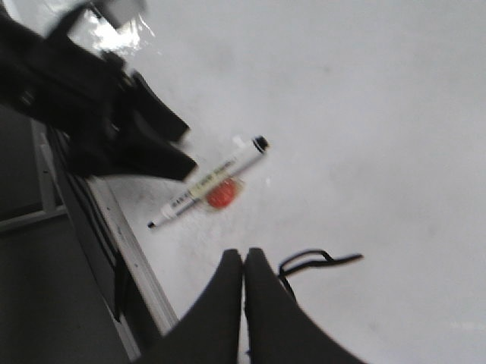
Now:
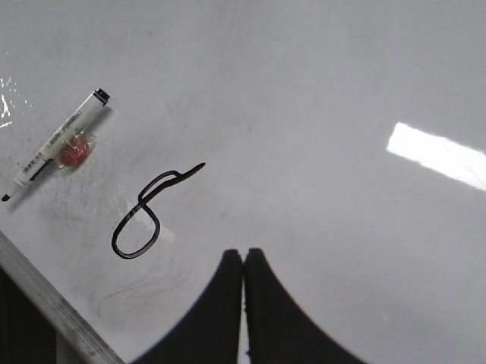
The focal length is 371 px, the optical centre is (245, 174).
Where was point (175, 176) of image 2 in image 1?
[324, 259]
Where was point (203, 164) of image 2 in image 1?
[361, 257]
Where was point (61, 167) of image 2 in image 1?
[206, 204]
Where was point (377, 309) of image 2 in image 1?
out of view
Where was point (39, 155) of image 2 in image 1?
[189, 193]
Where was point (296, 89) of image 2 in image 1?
out of view
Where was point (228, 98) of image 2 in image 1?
[408, 181]
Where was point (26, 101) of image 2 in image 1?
hidden
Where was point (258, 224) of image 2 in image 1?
[419, 360]
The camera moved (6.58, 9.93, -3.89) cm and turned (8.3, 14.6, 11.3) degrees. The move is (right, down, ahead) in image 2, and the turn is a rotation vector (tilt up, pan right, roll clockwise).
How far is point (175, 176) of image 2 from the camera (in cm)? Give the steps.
Same point in image 1: (324, 259)
Lens distortion: small
With the camera's turn undone = (324, 259) rotated by (-8.3, -14.6, -11.3) degrees = (251, 306)
Parallax in y = 306 - 176 = 130 px
Pixels from centre = 306 - 174 = 132 px
Depth = (focal length * move down - pixels from centre * move ahead) / parallax = (371 * 9.93 - 132 * (-3.89)) / 130 = (3684.03 - (-513.48)) / 130 = 4197.51 / 130 = 32.3 cm
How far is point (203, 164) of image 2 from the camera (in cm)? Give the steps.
Same point in image 1: (361, 257)
Lens distortion: small
With the camera's turn undone = (361, 257) rotated by (-8.3, -14.6, -11.3) degrees = (285, 294)
Parallax in y = 294 - 164 = 130 px
Pixels from centre = 294 - 174 = 120 px
Depth = (focal length * move down - pixels from centre * move ahead) / parallax = (371 * 9.93 - 120 * (-3.89)) / 130 = (3684.03 - (-466.8)) / 130 = 4150.83 / 130 = 31.9 cm
